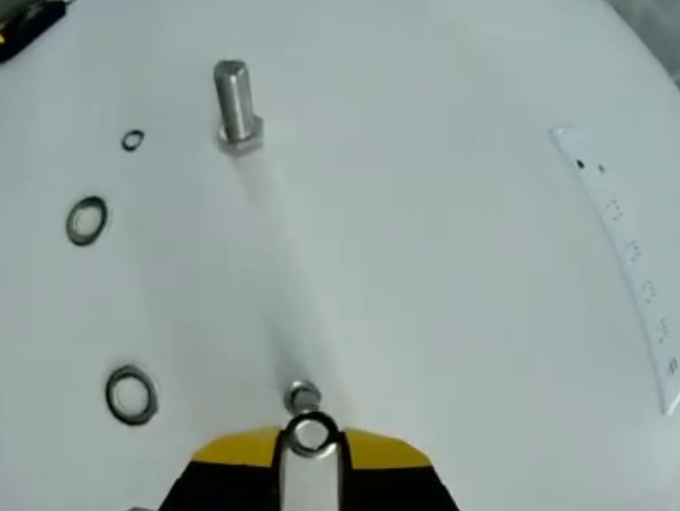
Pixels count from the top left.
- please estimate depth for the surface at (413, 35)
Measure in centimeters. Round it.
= 30
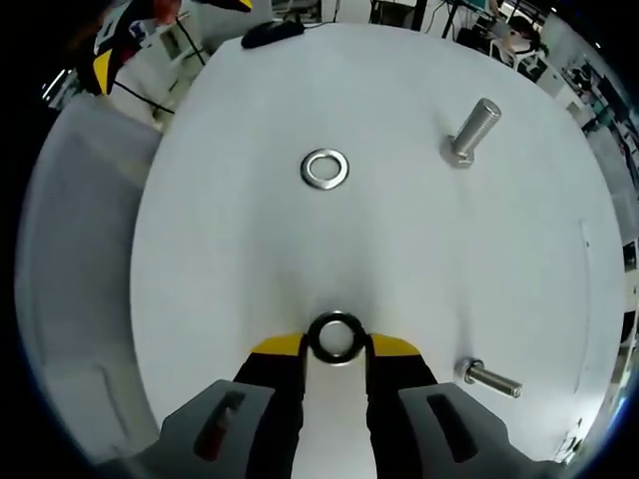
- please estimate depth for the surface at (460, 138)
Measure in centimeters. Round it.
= 13
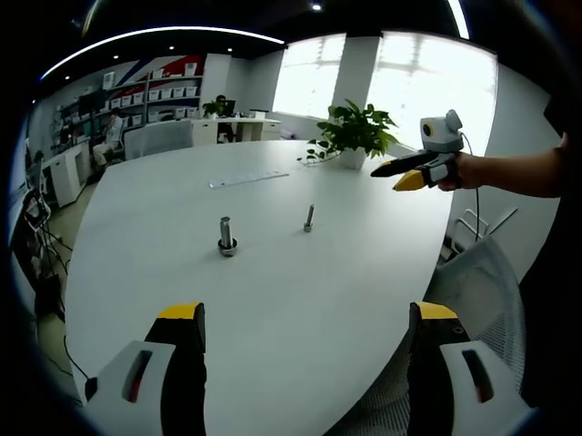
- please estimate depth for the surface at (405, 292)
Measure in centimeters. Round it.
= 30
